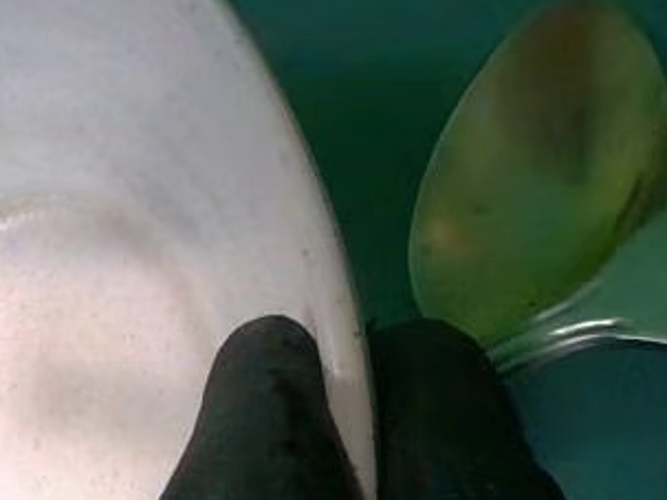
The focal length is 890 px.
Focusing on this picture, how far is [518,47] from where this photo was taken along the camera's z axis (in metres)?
0.13

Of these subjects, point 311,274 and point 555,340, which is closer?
point 311,274

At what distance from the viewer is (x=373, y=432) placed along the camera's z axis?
0.07 m

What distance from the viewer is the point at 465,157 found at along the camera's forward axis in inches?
5.06

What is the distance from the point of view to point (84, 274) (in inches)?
5.32

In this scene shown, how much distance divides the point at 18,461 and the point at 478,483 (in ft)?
0.32

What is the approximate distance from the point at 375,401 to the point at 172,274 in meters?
0.06

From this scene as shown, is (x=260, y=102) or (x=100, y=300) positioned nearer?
(x=260, y=102)

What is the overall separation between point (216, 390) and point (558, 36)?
0.07 metres

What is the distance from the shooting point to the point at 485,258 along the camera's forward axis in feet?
0.40

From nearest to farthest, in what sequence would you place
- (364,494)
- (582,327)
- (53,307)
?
1. (364,494)
2. (582,327)
3. (53,307)

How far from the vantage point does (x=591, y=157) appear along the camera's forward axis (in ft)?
0.39

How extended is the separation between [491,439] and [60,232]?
8.8 cm

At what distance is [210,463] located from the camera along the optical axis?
0.07 m

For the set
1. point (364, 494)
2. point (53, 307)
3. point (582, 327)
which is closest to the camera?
point (364, 494)

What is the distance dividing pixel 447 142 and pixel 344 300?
0.06 meters

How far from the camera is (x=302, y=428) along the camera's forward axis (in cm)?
7.0

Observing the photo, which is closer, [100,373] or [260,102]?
[260,102]

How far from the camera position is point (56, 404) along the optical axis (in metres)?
0.14

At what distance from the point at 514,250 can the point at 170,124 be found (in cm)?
4.8

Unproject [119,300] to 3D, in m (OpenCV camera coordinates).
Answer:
(-0.032, 0.008, 0.132)

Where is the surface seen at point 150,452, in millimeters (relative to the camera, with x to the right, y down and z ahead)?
(-27, 30, 130)

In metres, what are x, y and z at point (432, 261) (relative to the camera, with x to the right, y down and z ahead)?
(0.014, 0.002, 0.126)
